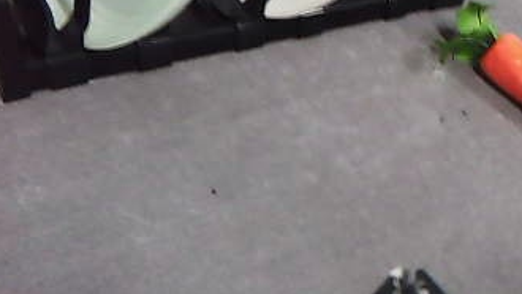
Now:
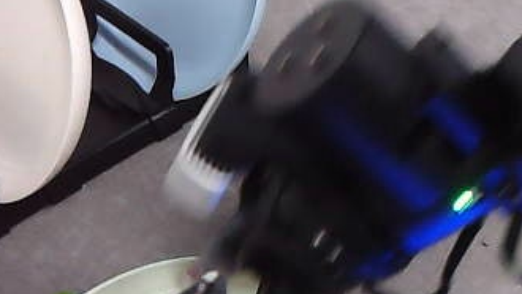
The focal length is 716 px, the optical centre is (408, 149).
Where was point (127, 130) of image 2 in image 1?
[364, 0]
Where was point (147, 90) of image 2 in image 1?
out of view
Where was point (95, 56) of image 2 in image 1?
out of view
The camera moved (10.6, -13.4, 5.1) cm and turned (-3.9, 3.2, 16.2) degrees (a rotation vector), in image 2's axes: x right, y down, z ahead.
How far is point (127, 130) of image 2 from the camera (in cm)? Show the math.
In image 1: (364, 0)
Lens distortion: small
Without the rotation = (364, 0) rotated by (3.9, -3.2, -16.2) degrees = (275, -28)
Shift in y = -28 − 130 = -158 px
Pixels from centre = -28 − 149 = -177 px
Depth = (focal length × move down − pixels from centre × move ahead) ÷ shift = (716 × (-13.4) − (-177) × 5.1) ÷ (-158) = (-9594.4 − (-902.7)) ÷ (-158) = -8691.7 ÷ (-158) = 55.0 cm
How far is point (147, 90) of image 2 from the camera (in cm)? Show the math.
In image 1: out of view, so can't triangulate
Depth by eye ≈ 57.2 cm
